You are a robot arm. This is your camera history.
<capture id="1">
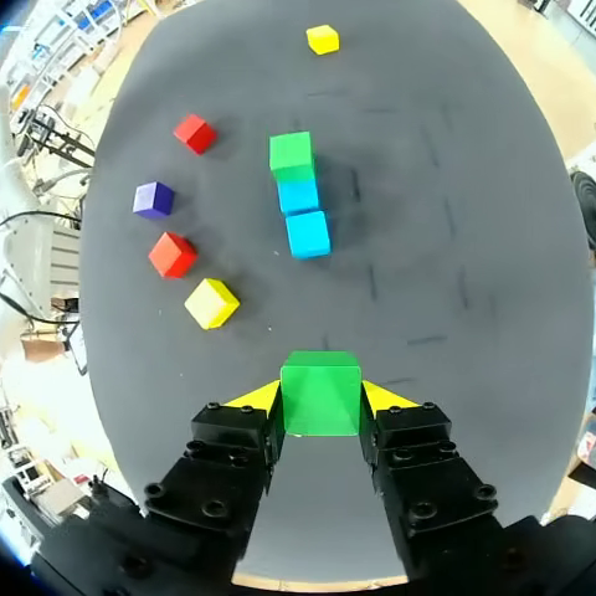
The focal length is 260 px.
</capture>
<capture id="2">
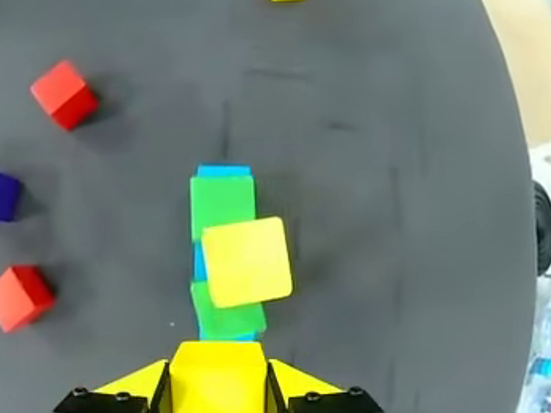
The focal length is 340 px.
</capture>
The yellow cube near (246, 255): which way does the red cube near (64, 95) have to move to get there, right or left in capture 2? Right
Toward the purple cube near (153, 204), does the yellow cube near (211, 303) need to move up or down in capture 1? Up
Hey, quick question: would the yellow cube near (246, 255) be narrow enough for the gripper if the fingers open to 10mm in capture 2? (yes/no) No
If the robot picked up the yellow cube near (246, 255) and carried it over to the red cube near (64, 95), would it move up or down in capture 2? Up
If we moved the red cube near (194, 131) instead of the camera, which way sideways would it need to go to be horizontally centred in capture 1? Right
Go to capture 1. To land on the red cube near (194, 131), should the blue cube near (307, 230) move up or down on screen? Up
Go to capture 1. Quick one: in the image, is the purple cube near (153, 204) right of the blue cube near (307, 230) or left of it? Left
